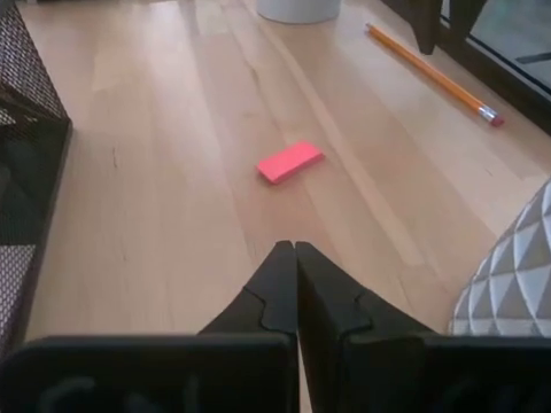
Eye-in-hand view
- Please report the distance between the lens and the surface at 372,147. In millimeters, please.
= 275
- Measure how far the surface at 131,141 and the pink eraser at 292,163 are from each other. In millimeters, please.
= 122
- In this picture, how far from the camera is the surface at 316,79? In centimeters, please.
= 33.6
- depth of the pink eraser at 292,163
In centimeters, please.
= 25.4
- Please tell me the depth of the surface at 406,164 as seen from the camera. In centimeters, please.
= 26.4
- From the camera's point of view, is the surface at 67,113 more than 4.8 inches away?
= Yes.
